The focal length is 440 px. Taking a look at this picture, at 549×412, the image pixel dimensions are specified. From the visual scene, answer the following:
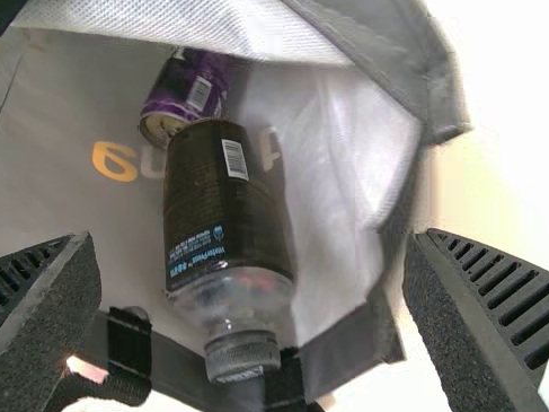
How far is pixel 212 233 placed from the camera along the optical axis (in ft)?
0.833

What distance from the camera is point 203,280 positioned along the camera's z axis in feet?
0.801

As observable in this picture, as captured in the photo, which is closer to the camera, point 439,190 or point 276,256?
point 276,256

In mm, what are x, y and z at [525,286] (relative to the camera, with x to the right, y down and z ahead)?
(48, 15, 82)

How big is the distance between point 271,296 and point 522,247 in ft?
0.635

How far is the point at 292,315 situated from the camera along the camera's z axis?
0.263 metres

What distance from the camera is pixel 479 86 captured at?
0.386 m

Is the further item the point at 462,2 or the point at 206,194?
the point at 462,2

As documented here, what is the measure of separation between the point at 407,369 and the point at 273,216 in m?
0.130

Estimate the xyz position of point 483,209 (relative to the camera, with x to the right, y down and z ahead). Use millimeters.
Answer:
(157, 3, 329)

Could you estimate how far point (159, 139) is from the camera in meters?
0.338

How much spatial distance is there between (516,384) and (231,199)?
0.701ft

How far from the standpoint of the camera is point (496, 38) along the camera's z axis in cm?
36.7

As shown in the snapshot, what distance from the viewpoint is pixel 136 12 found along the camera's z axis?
13.7cm

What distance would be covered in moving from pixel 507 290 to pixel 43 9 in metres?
0.148

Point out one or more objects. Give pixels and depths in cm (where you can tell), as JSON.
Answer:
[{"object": "dark bottle", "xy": [224, 204], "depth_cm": 26.4}, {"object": "purple can", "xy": [188, 91]}]

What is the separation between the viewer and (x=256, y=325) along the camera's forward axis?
0.242 meters

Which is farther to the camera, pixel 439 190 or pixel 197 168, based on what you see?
pixel 439 190
